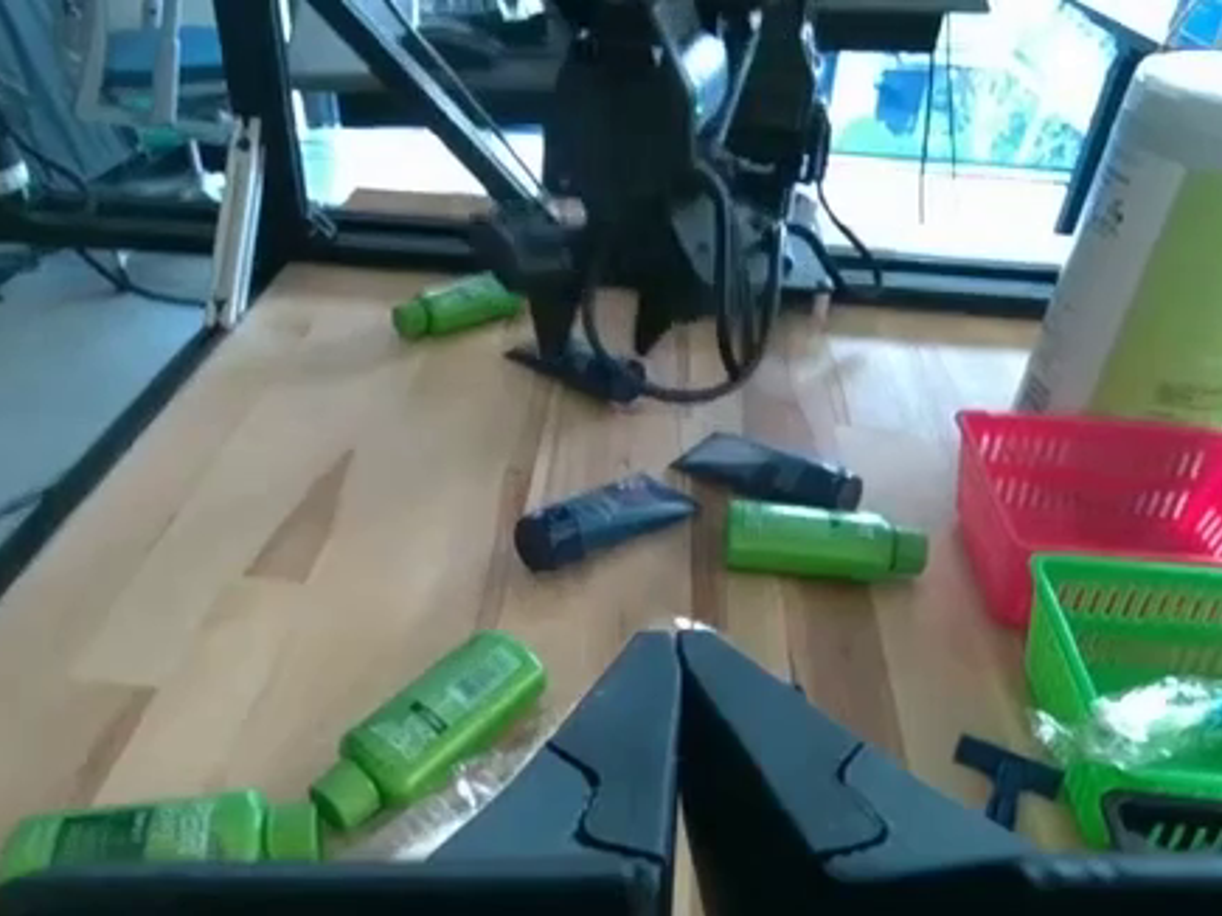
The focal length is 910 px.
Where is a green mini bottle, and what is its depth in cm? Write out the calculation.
Location: (228, 827)
Endpoints: (7, 841), (319, 823)
Apparent span = √((319 − 7)² + (841 − 823)²) = 313 px
Real span ≈ 9.8 cm
Distance = focal length × real span / apparent span = 910 × 9.8 / 313 = 28.5 cm
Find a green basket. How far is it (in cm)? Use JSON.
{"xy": [1139, 622], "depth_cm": 38.9}
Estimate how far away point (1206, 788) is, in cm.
29.2
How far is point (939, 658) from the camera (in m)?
0.41
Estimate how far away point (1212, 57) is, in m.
0.44
